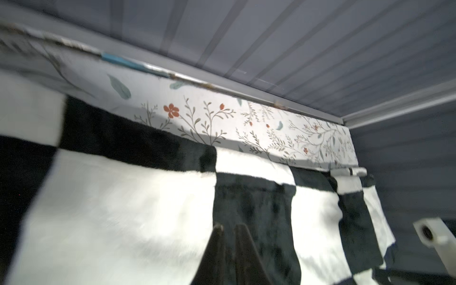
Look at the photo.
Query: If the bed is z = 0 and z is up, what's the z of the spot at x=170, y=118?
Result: 0.0 in.
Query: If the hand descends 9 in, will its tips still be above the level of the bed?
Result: Nope.
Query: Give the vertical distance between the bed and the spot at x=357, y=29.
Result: 5.8 in.
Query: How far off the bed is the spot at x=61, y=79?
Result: 0.0 in.
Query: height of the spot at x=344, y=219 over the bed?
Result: 0.9 in.
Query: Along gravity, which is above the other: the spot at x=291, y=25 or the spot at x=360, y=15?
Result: The spot at x=360, y=15.
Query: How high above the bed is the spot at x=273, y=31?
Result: 3.3 in.
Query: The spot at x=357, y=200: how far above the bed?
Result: 1.5 in.
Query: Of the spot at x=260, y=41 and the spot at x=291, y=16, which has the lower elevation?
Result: The spot at x=260, y=41.
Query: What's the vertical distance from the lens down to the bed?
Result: 7.4 in.
